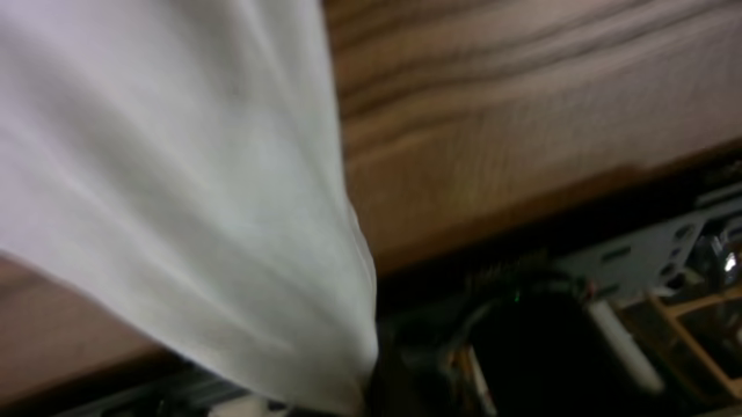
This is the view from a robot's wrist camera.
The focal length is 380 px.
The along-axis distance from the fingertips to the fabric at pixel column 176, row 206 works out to 6.9 cm.
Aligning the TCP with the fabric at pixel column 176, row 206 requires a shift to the left.
